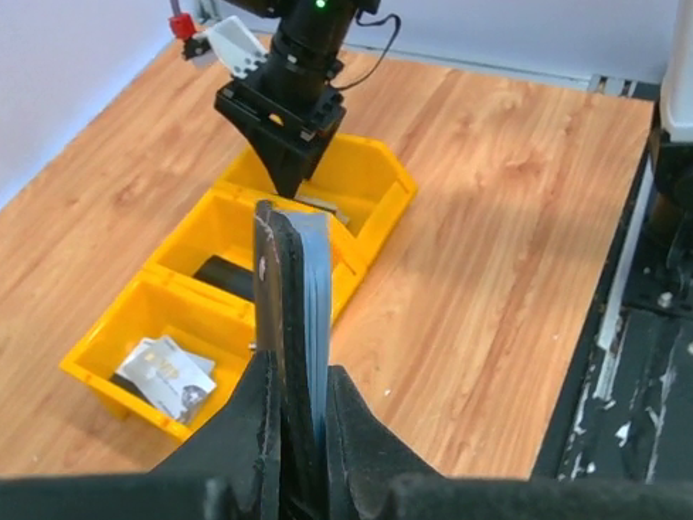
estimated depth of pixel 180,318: 23 inches
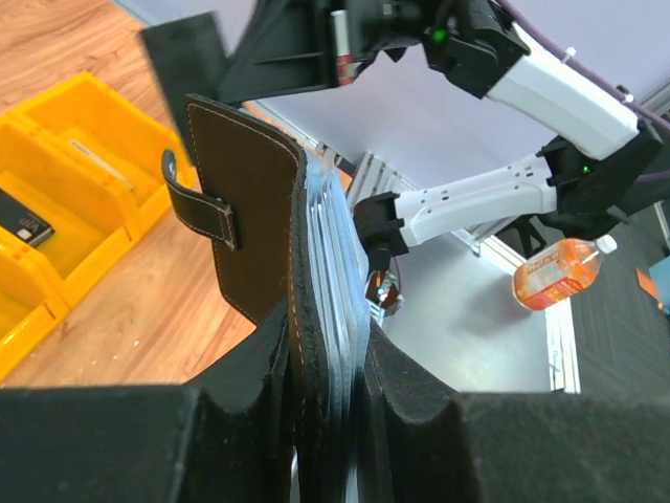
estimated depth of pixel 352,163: 37 inches
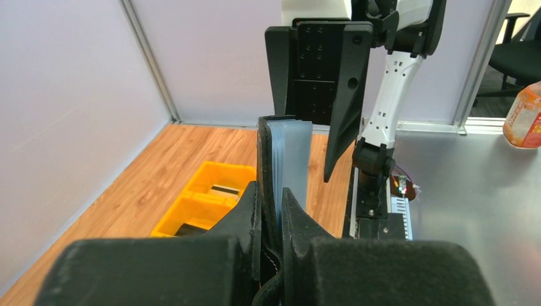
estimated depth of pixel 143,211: 29 inches
